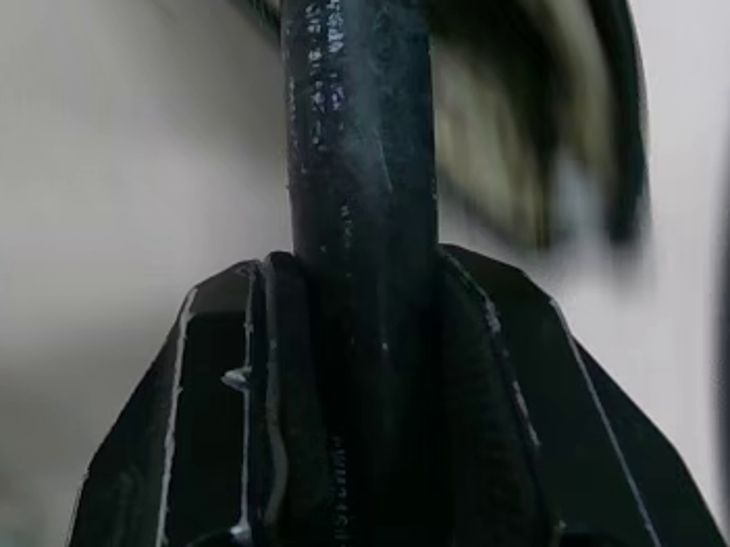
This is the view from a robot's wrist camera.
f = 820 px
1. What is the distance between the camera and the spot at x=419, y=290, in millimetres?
87 mm.
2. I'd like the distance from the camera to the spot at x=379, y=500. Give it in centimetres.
8.2 cm.
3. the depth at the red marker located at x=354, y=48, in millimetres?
89 mm.
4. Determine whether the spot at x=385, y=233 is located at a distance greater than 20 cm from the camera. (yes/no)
No.
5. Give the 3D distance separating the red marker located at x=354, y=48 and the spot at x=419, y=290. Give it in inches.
1.1 in.
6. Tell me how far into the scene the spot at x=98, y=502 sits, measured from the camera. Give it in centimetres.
6.3 cm.
